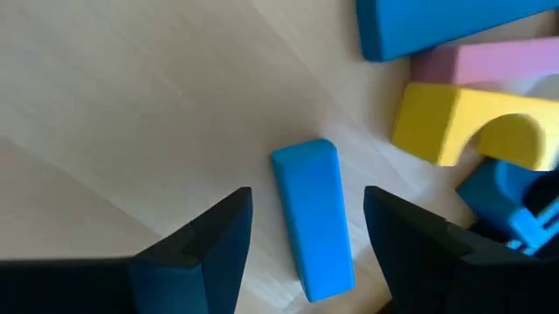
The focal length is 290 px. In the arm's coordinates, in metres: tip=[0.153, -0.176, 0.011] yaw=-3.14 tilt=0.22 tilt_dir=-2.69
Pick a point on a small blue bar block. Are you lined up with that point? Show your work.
Small blue bar block: at (314, 222)
Going straight down, the gripper lands at: (302, 197)
Gap right in the image ≈ 0.007 m
Gap up in the image ≈ -0.013 m
Image right, in the arm's axes = (cos(yaw), sin(yaw)) = (cos(-3.14), sin(-3.14)) = (-1.000, -0.002)
Image up, in the arm's axes = (-sin(yaw), cos(yaw)) = (0.002, -1.000)
Move = gap right * image right + gap up * image up = 0.007 * (-1.000, -0.002) + (-0.013) * (0.002, -1.000) = (-0.007, 0.013) m
New position = tip + move = (0.153, -0.176) + (-0.007, 0.013) = (0.146, -0.163) m
Distance to move = sqrt((-0.007)^2 + 0.013^2) = 0.015 m
Lined up (within 0.02 m)? 0.015 < 0.02, so yes
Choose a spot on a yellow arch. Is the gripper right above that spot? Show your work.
Yellow arch: at (464, 131)
Going straight down, the gripper lands at: (302, 197)
Gap right in the image ≈ 0.058 m
Gap up in the image ≈ 0.028 m
Image right, in the arm's axes = (cos(yaw), sin(yaw)) = (cos(-3.14), sin(-3.14)) = (-1.000, -0.002)
Image up, in the arm's axes = (-sin(yaw), cos(yaw)) = (0.002, -1.000)
Move = gap right * image right + gap up * image up = 0.058 * (-1.000, -0.002) + 0.028 * (0.002, -1.000) = (-0.058, -0.028) m
New position = tip + move = (0.153, -0.176) + (-0.058, -0.028) = (0.095, -0.204) m
Distance to move = sqrt((-0.058)^2 + (-0.028)^2) = 0.064 m
Lined up (within 0.02 m)? 0.064 >= 0.02, so no
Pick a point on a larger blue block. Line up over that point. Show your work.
Larger blue block: at (453, 21)
Going straight down, the gripper lands at: (302, 197)
Gap right in the image ≈ 0.056 m
Gap up in the image ≈ 0.068 m
Image right, in the arm's axes = (cos(yaw), sin(yaw)) = (cos(-3.14), sin(-3.14)) = (-1.000, -0.002)
Image up, in the arm's axes = (-sin(yaw), cos(yaw)) = (0.002, -1.000)
Move = gap right * image right + gap up * image up = 0.056 * (-1.000, -0.002) + 0.068 * (0.002, -1.000) = (-0.056, -0.068) m
New position = tip + move = (0.153, -0.176) + (-0.056, -0.068) = (0.097, -0.244) m
Distance to move = sqrt((-0.056)^2 + (-0.068)^2) = 0.088 m
Lined up before moving (within 0.02 m)? 0.088 >= 0.02, so no
